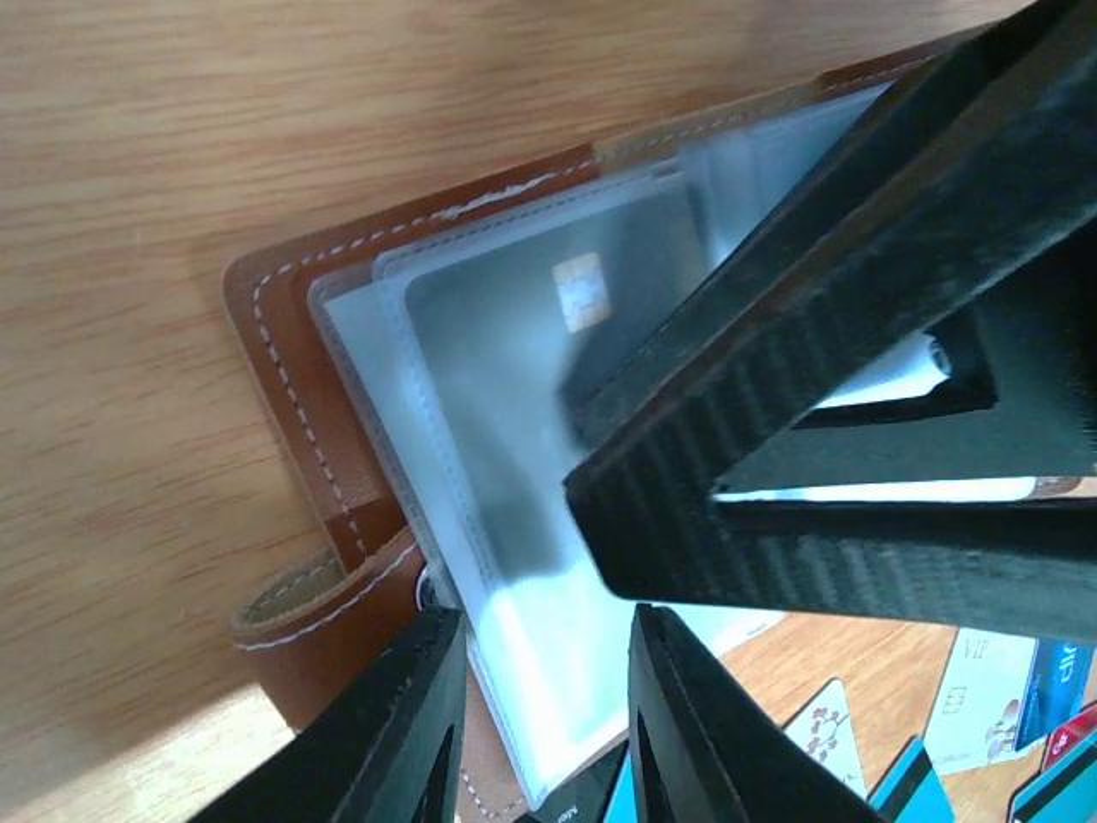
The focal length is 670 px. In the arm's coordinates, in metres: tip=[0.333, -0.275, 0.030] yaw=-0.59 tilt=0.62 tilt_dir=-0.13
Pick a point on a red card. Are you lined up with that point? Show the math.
Red card: pixel (1065, 744)
Where the gripper would land if lowered vertically: (504, 607)
Gap right in the image ≈ 0.260 m
Gap up in the image ≈ -0.134 m
Image right, in the arm's axes = (cos(yaw), sin(yaw)) = (cos(-0.59), sin(-0.59)) = (0.831, -0.556)
Image up, in the arm's axes = (-sin(yaw), cos(yaw)) = (0.556, 0.831)
Move = gap right × image right + gap up × image up = 0.260 × (0.831, -0.556) + (-0.134) × (0.556, 0.831) = (0.142, -0.256) m
Target = tip + move = (0.333, -0.275) + (0.142, -0.256) = (0.475, -0.531) m
Distance to move = √(0.142² + (-0.256)²) = 0.293 m
Lined up (within 0.02 m)? 0.293 ≥ 0.02, so no
